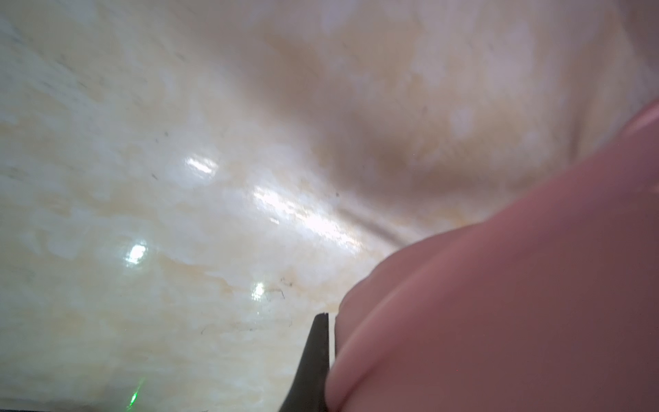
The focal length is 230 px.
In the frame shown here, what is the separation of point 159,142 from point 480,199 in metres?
0.178

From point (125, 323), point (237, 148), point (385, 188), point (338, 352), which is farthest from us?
point (125, 323)

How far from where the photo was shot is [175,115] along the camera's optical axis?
9.6cm

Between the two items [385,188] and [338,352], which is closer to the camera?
[338,352]

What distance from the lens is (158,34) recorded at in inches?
3.22

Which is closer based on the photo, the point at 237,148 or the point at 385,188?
the point at 237,148

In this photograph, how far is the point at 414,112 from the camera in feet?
0.364

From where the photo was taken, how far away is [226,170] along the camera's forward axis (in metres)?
0.112

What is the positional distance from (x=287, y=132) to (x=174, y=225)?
7.9 cm

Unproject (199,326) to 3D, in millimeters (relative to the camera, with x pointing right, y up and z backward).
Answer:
(-101, -92, -174)

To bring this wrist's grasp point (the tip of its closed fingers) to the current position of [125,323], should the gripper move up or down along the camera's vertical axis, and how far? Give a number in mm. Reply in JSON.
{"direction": "down", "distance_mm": 33}

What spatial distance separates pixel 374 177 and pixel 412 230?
0.051 m

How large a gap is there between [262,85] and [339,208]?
7.1 centimetres

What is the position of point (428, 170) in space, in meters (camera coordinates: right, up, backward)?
(0.054, 0.013, -0.130)

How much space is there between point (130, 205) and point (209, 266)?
0.052m

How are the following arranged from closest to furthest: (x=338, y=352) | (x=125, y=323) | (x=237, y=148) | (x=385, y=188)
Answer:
(x=338, y=352)
(x=237, y=148)
(x=385, y=188)
(x=125, y=323)

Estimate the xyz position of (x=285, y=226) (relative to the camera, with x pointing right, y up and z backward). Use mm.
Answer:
(-28, -16, -136)

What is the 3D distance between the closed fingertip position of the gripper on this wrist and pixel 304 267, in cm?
6.5

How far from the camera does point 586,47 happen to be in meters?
0.107

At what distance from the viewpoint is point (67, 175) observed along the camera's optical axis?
4.05 inches

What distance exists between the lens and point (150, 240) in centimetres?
12.7

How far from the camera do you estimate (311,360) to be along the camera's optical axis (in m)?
0.070

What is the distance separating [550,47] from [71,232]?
9.68 inches

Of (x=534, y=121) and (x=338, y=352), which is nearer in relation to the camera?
(x=338, y=352)

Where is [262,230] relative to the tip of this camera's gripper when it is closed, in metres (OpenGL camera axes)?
(-0.041, 0.032, -0.041)

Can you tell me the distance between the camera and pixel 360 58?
0.095 m

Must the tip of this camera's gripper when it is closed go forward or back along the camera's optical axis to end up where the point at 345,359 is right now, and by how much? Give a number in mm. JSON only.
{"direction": "back", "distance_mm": 25}
